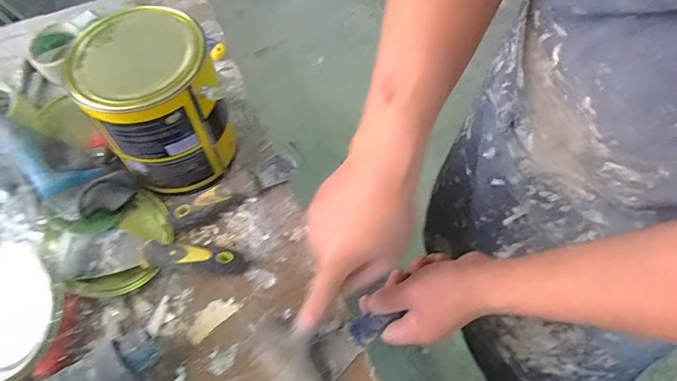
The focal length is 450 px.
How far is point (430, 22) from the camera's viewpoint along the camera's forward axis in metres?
0.32

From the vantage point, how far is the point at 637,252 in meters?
0.34

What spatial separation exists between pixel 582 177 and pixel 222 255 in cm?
35.5

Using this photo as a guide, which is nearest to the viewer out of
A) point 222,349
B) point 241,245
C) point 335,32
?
point 222,349

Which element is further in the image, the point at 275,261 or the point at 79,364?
the point at 275,261

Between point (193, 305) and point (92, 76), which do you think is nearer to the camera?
point (92, 76)

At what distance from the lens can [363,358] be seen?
0.46m

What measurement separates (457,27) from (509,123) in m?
0.20

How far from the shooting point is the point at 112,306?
478 millimetres

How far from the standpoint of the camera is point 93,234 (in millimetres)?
475

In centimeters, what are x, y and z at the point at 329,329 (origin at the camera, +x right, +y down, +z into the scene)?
(-1.1, 14.4, 47.5)

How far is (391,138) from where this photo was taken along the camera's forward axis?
0.34m

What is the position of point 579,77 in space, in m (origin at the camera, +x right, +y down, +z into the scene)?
(0.165, -0.078, 0.317)

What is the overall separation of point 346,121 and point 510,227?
994 mm

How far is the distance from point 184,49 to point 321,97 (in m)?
1.19

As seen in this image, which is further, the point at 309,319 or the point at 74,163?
the point at 74,163

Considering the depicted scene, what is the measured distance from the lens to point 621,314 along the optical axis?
0.34 m

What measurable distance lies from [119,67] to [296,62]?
1.30 metres

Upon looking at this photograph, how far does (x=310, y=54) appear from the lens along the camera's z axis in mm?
1696

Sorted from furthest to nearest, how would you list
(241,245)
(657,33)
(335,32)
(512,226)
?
(335,32)
(512,226)
(241,245)
(657,33)

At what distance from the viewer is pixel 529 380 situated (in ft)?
2.36

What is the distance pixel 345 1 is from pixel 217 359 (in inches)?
65.14

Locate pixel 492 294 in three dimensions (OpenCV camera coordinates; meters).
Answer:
(0.133, 0.090, 0.404)
